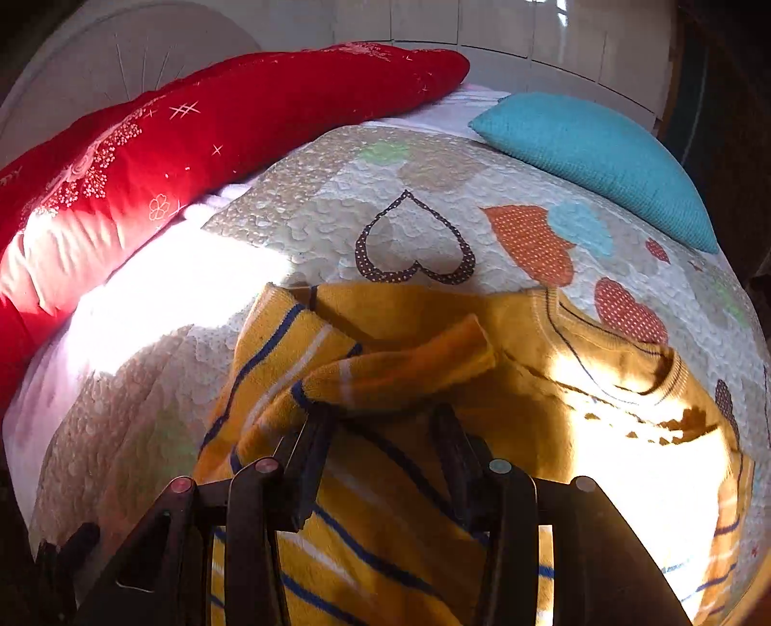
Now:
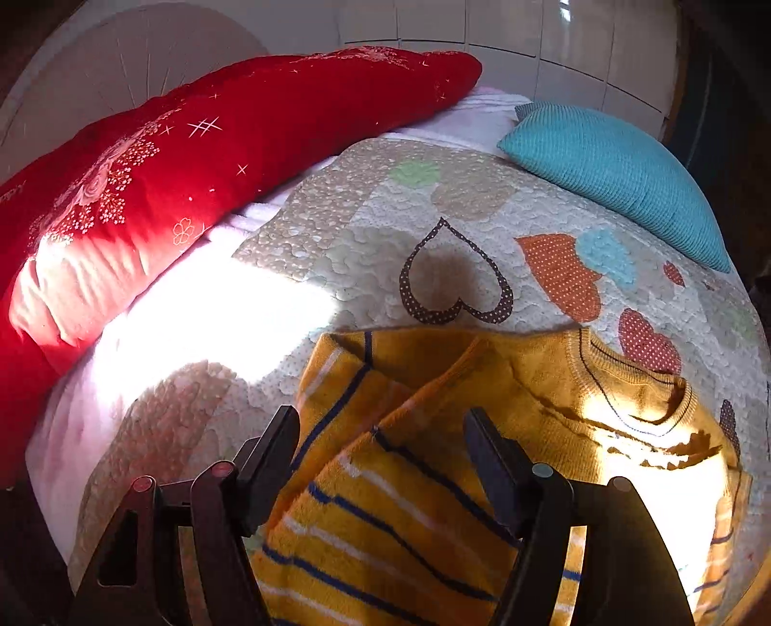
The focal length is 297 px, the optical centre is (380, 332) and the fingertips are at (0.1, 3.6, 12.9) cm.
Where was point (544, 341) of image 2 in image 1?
[506, 300]
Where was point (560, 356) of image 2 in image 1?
[524, 315]
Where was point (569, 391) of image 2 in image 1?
[535, 351]
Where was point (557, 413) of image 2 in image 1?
[522, 369]
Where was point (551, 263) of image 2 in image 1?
[519, 231]
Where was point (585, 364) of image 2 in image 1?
[553, 325]
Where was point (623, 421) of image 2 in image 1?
[602, 388]
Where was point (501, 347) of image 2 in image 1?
[458, 306]
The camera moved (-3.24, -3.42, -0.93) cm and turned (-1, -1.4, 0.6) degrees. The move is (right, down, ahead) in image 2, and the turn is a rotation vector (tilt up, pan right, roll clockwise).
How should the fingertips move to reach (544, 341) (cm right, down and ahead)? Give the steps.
In image 1: (506, 300)
Lens distortion: too large to triangulate
Estimated depth ≈ 19.9 cm
Right of the camera ≈ 12.3 cm
Down from the camera ≈ 0.7 cm
From the fingertips = (right, down, depth) - fingertips = (12.3, 0.7, 19.9) - (0.1, 3.6, 12.9) = (12.2, -2.9, 7.0) cm
Between the fingers? no
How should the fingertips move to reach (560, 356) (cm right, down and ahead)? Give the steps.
In image 1: (524, 315)
Lens distortion: too large to triangulate
Estimated depth ≈ 19.2 cm
Right of the camera ≈ 13.4 cm
Down from the camera ≈ 1.8 cm
From the fingertips = (right, down, depth) - fingertips = (13.4, 1.8, 19.2) - (0.1, 3.6, 12.9) = (13.3, -1.8, 6.3) cm
Between the fingers? no
